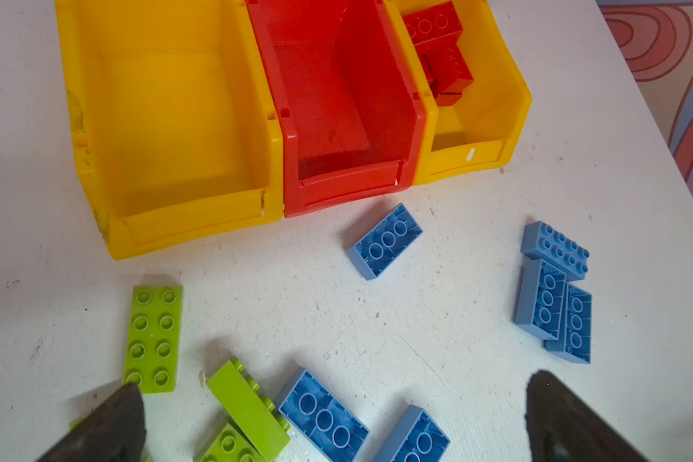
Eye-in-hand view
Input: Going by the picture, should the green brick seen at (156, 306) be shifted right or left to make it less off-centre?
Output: Right
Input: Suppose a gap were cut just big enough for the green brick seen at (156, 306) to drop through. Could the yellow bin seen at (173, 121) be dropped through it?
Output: No
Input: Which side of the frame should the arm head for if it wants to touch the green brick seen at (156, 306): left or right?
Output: Left
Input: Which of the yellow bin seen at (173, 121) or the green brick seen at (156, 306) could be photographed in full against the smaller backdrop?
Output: The green brick
